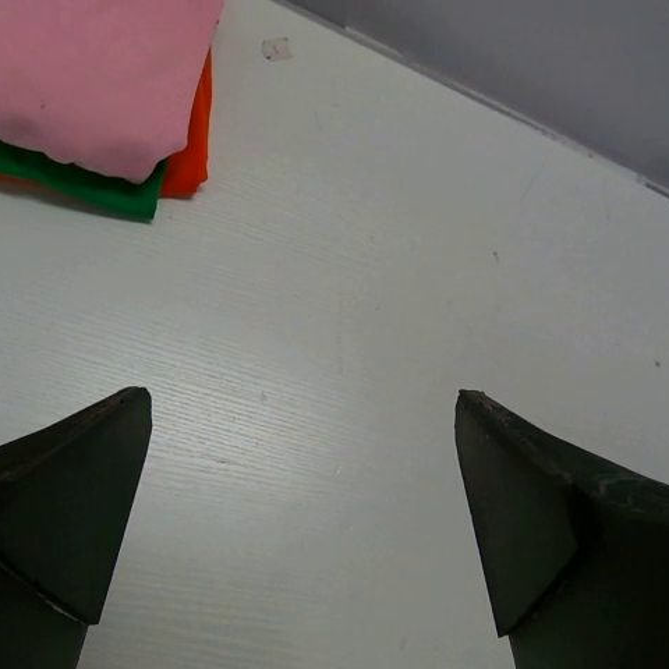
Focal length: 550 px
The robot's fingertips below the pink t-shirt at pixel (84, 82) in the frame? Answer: Yes.
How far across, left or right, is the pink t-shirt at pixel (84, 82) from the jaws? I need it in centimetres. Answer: Maybe 13.6cm left.
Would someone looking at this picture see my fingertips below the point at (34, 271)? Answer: Yes.
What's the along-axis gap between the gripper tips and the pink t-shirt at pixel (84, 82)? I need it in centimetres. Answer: Estimated 23.8cm.
